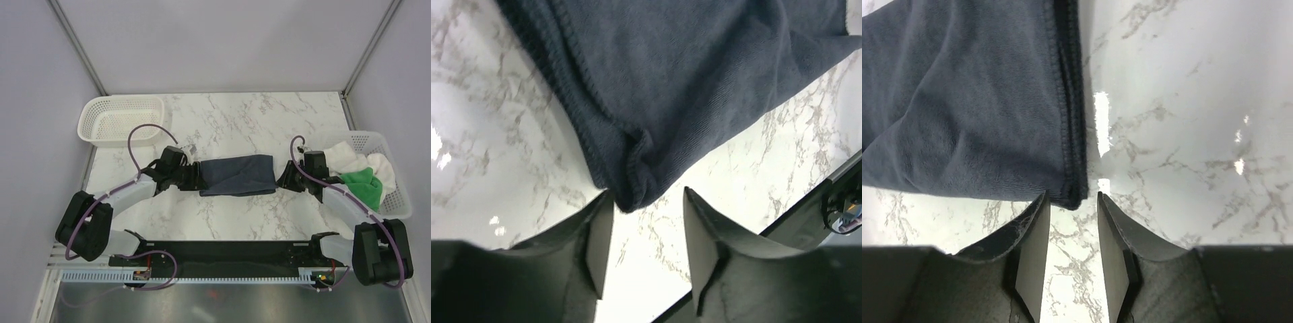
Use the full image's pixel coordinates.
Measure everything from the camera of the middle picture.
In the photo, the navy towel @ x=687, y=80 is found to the right of the gripper.
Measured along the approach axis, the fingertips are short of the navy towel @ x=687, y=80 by 3.4 inches.
